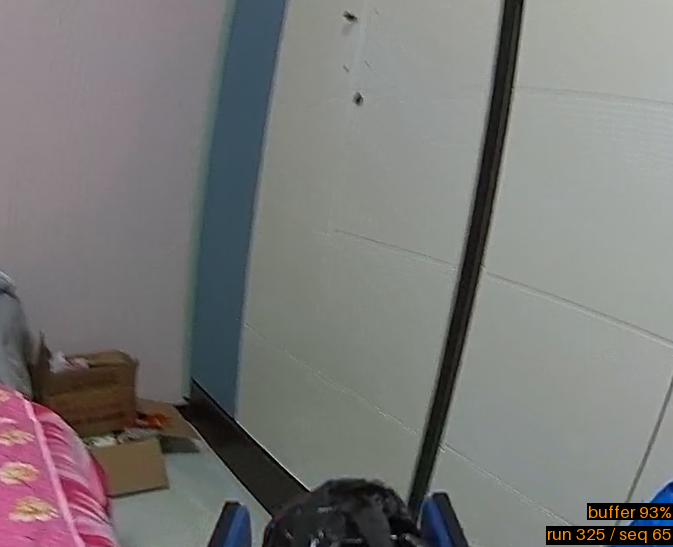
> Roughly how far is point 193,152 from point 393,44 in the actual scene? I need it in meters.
0.907 m
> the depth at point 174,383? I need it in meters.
1.855 m
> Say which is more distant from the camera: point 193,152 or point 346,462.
Point 193,152
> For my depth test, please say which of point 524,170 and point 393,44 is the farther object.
Point 393,44
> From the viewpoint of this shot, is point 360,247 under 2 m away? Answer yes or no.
Yes
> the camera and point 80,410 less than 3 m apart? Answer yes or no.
Yes
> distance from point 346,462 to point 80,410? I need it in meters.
0.796 m
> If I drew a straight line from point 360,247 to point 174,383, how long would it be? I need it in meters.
1.074 m
